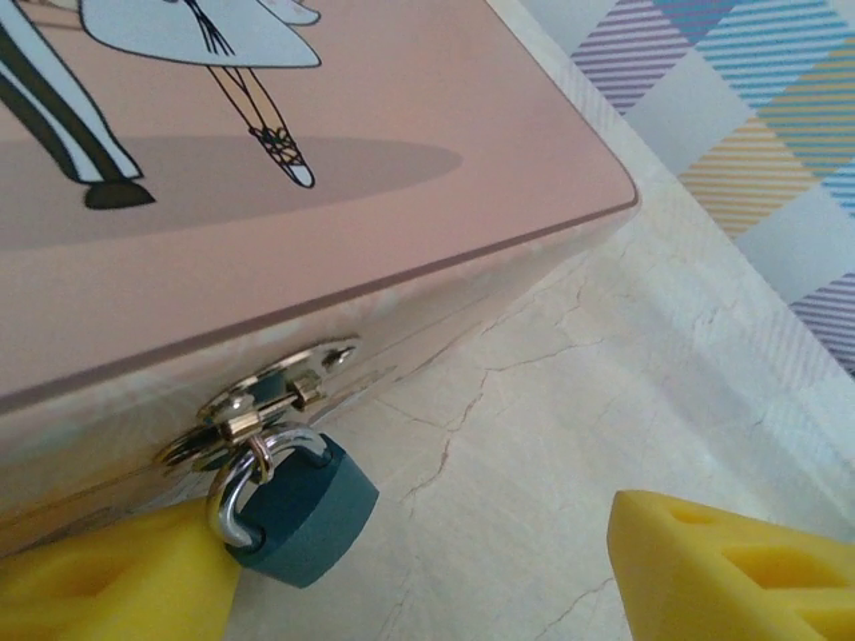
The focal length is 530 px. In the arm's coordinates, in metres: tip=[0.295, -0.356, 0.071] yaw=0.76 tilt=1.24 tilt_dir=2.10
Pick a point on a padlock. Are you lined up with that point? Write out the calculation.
Padlock: at (301, 520)
Going straight down, the gripper lands at: (308, 585)
Error right in the picture ≈ -0.023 m
Error up in the picture ≈ -0.003 m
Picture right, in the arm's axes = (cos(yaw), sin(yaw)) = (cos(0.76), sin(0.76)) = (0.725, 0.689)
Picture up, in the arm's axes = (-sin(yaw), cos(yaw)) = (-0.689, 0.725)
Move = error right · picture right + error up · picture up = -0.023 · (0.725, 0.689) + (-0.003) · (-0.689, 0.725) = (-0.015, -0.018) m
Target = tip + move = (0.295, -0.356) + (-0.015, -0.018) = (0.280, -0.374) m
Distance to move = √((-0.015)² + (-0.018)²) = 0.023 m
Lined up (within 0.02 m)? 0.023 ≥ 0.02, so no
